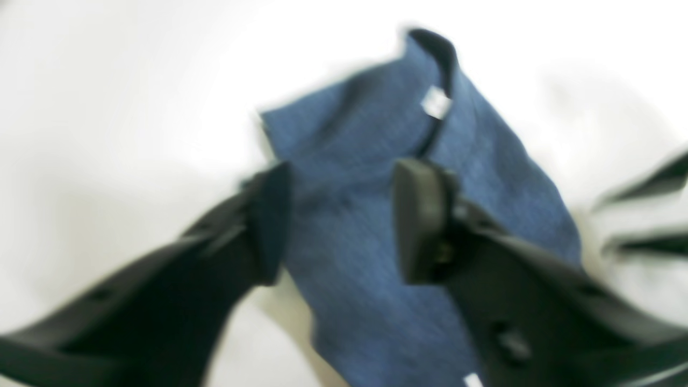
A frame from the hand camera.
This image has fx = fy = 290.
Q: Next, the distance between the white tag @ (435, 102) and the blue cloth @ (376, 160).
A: 6.0 centimeters
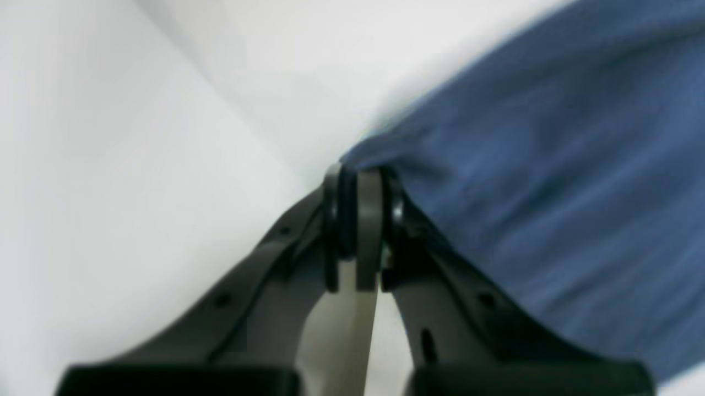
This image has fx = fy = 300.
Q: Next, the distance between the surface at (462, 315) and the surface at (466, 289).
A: 0.6 centimeters
